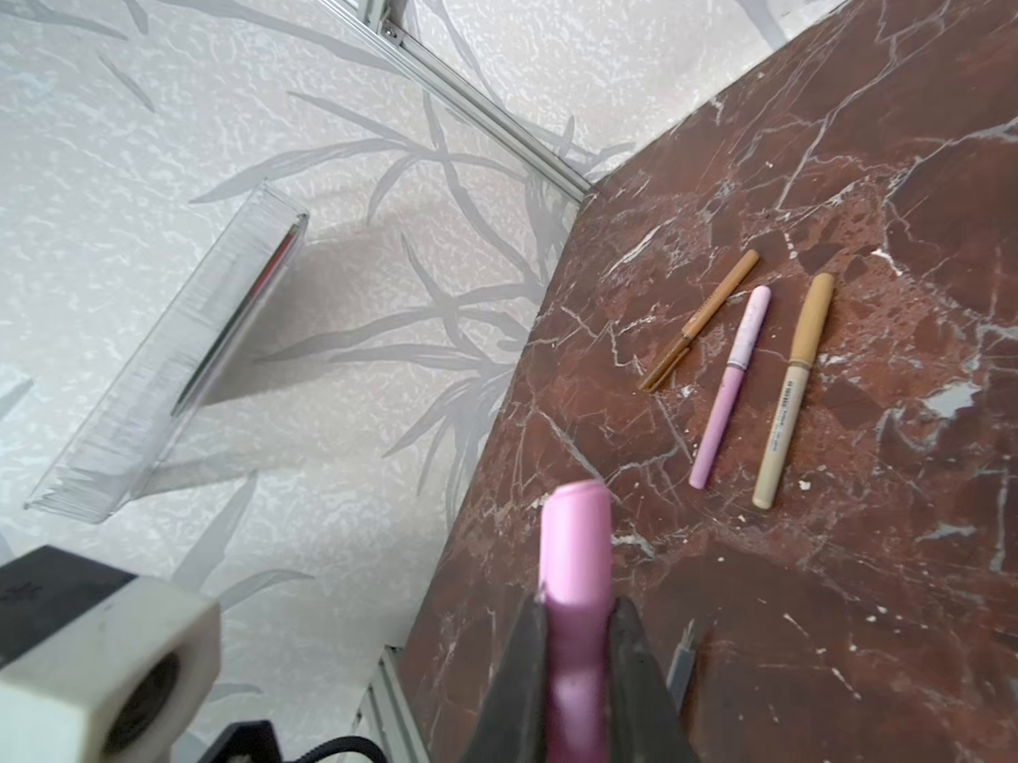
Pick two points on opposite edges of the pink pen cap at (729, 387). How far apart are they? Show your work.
Physical size ≈ 14.0 cm
Edge pixels: (696, 487), (763, 286)
Size in pixels = √((763 − 696)² + (487 − 286)²) = 212 px
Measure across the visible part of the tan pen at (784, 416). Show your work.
Physical size ≈ 14.2 cm
Edge pixels: (760, 509), (824, 272)
Size in pixels = √((824 − 760)² + (509 − 272)²) = 245 px
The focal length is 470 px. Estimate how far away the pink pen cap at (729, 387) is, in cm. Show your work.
Distance from the camera = focal length × physical size / size in pixels = 470 × 14.0 / 212 = 31.0 cm
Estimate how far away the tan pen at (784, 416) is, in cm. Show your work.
Distance from the camera = focal length × physical size / size in pixels = 470 × 14.2 / 245 = 27.2 cm
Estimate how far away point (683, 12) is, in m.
0.529
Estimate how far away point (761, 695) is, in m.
0.227
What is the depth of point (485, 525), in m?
0.554
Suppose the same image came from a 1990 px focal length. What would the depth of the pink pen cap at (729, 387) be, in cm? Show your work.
Distance from the camera = focal length × physical size / size in pixels = 1990 × 14.0 / 212 = 131.4 cm
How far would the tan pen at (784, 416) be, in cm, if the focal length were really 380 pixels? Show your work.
Distance from the camera = focal length × physical size / size in pixels = 380 × 14.2 / 245 = 22.0 cm
